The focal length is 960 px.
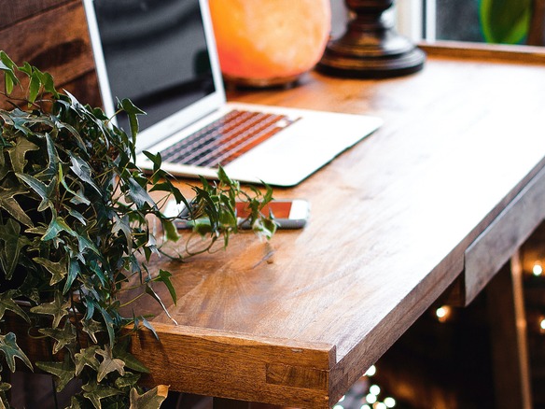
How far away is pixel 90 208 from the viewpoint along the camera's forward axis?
927mm

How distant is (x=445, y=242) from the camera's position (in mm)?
1151

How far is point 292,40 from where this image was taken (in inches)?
70.3

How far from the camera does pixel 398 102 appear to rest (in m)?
1.73

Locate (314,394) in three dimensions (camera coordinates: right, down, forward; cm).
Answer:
(4, 18, 90)

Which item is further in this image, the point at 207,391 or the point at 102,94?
the point at 102,94

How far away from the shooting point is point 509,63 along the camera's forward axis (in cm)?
192

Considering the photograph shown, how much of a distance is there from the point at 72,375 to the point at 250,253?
0.98ft

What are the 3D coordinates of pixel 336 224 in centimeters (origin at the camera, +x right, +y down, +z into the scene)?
(8, 3, 122)

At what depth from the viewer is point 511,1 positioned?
2.46 metres

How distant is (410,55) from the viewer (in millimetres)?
1907

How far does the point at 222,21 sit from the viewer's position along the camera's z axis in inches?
69.3

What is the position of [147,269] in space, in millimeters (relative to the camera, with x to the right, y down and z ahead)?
(-142, 74, 1097)

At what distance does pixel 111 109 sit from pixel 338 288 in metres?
0.50

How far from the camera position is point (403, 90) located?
1.80m

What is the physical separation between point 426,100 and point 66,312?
3.26ft

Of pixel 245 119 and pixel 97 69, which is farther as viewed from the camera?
pixel 245 119

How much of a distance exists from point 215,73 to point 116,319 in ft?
2.60

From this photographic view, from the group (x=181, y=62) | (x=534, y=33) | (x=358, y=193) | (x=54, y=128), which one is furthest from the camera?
(x=534, y=33)

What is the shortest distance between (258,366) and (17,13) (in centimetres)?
64

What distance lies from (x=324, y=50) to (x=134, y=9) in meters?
0.62

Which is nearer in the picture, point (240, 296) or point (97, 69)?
point (240, 296)

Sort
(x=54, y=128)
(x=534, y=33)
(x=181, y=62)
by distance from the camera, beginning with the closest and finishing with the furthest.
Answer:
(x=54, y=128)
(x=181, y=62)
(x=534, y=33)
